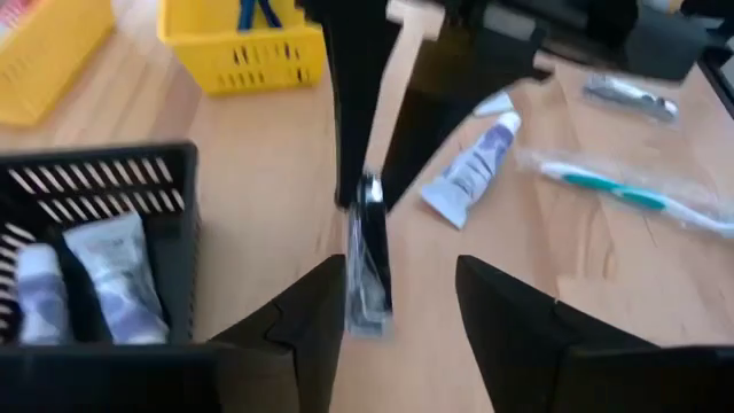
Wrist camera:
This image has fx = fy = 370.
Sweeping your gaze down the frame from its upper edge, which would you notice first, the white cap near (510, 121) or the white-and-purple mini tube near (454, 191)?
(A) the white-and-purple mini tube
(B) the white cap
(B)
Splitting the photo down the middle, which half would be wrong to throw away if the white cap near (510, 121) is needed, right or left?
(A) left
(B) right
(B)
